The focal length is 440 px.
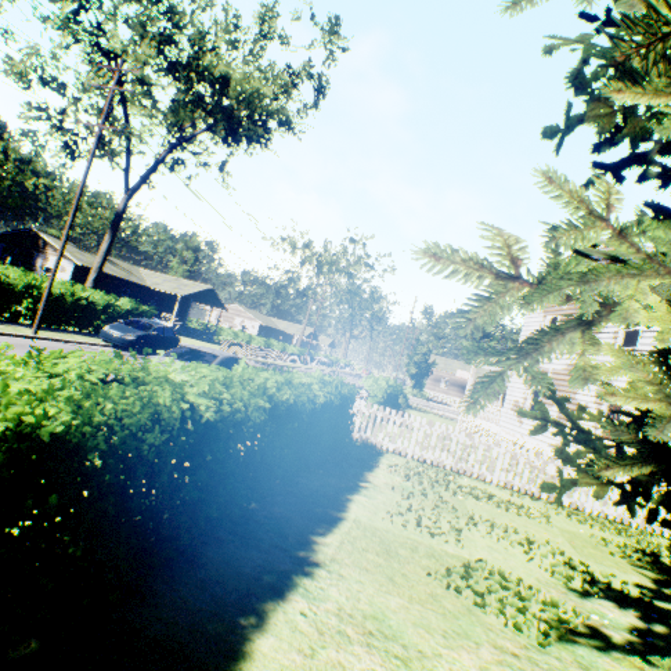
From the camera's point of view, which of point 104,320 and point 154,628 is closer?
point 154,628

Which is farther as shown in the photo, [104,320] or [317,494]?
[104,320]

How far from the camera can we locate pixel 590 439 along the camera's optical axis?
5725mm

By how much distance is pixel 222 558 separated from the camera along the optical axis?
4817 millimetres

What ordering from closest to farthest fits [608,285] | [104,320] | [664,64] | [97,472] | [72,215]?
[664,64]
[97,472]
[608,285]
[72,215]
[104,320]

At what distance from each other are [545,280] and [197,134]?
98.4 feet

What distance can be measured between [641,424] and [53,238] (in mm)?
49881

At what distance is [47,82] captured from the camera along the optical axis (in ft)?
76.1

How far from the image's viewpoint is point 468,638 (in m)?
4.50

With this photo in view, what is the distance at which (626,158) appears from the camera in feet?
18.0

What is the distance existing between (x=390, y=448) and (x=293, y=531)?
7796 mm

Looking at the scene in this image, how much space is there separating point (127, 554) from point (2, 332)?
1627cm

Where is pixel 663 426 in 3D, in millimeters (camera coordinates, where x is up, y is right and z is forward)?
(-636, 2293, 3045)

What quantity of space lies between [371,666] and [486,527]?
5426 mm

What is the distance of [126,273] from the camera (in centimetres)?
4957

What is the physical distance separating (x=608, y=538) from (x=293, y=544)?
26.9ft

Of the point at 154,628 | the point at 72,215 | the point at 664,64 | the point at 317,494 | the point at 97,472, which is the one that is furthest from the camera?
the point at 72,215

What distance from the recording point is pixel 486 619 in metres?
4.98

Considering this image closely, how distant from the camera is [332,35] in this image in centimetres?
2487

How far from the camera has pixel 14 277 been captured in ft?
65.0

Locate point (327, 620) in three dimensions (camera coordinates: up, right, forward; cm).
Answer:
(-265, -7, 419)

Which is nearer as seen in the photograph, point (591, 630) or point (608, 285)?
point (608, 285)

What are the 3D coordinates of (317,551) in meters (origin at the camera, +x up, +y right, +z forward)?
(-2.67, -0.21, 5.57)
